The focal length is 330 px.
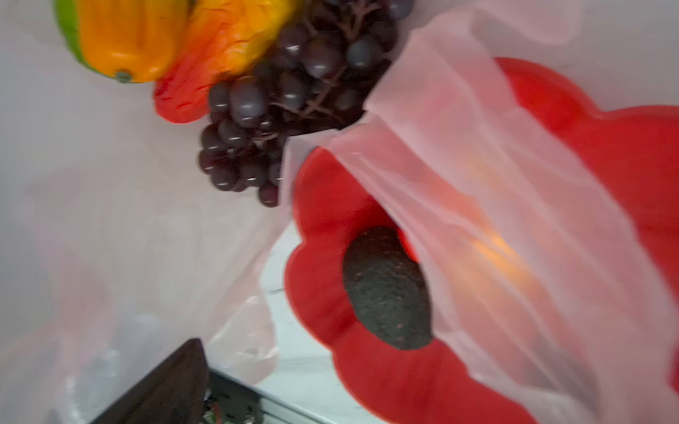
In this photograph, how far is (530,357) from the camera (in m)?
0.100

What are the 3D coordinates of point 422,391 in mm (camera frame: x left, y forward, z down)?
(-65, 262, 126)

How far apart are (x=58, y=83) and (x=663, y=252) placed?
46.2 centimetres

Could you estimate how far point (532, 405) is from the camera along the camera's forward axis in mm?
96

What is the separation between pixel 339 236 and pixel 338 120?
3.13 inches

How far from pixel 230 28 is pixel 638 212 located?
21.9 cm

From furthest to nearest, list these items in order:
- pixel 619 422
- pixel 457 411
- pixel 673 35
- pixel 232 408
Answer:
pixel 232 408 → pixel 457 411 → pixel 673 35 → pixel 619 422

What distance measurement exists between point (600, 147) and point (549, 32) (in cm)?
5.9

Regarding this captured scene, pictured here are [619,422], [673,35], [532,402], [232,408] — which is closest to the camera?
[619,422]

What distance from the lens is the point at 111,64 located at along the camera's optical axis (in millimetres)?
155

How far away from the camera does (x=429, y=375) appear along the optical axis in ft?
0.866

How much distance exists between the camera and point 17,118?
363 millimetres

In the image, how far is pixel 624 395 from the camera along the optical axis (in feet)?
0.250

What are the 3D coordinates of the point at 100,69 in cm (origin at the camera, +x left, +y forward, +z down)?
(11.3, 15.8, -6.4)

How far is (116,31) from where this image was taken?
0.147 m

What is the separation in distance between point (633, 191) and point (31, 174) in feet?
1.830

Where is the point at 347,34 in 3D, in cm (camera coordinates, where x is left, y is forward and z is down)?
(-0.5, 16.2, -8.7)

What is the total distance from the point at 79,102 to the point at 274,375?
0.323 metres

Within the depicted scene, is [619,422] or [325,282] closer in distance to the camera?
[619,422]

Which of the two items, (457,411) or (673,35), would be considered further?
(457,411)

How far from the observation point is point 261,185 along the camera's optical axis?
0.214 metres

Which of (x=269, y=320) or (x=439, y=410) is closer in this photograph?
(x=439, y=410)

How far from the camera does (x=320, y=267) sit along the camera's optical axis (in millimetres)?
230
